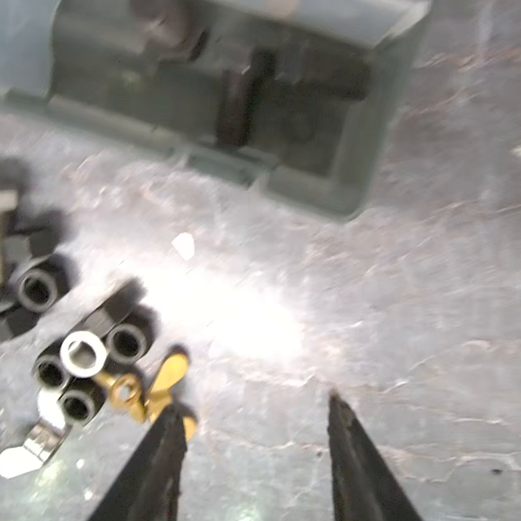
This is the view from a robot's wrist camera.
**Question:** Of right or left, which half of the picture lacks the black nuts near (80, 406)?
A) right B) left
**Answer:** A) right

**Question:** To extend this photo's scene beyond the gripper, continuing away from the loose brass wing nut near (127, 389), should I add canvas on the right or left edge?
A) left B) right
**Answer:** B) right

